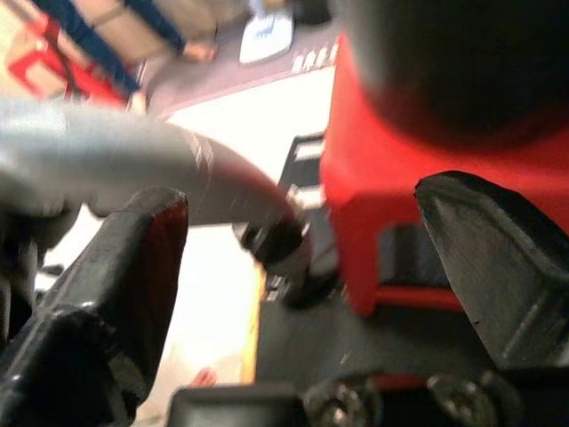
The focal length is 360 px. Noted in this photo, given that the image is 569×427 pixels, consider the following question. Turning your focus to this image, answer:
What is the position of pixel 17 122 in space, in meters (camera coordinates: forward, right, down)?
(0.206, -0.153, -0.050)

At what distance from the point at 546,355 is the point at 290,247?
41.6cm

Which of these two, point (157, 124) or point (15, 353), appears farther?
point (157, 124)

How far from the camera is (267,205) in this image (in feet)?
1.234

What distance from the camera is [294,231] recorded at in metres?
0.461

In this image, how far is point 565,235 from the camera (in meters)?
0.067

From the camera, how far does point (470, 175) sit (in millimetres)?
90

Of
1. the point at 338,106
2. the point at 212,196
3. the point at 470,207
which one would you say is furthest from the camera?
the point at 338,106

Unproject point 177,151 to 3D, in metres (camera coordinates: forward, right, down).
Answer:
(0.260, -0.078, -0.042)

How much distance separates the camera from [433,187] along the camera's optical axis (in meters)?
0.093

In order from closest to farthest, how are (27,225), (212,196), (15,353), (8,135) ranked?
(15,353)
(8,135)
(27,225)
(212,196)

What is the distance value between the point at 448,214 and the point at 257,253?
0.381 m

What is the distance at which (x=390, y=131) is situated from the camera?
33.3cm

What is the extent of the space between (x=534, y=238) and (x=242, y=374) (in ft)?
2.634

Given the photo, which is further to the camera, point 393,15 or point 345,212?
point 345,212

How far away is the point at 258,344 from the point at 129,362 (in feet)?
2.541

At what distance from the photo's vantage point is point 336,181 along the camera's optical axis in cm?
35.0

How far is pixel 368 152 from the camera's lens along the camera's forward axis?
0.340m

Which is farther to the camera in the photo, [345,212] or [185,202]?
[345,212]

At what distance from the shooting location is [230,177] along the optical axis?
311 millimetres

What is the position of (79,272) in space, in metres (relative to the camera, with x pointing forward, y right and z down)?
(0.061, -0.035, 0.011)

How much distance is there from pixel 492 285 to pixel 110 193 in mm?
230
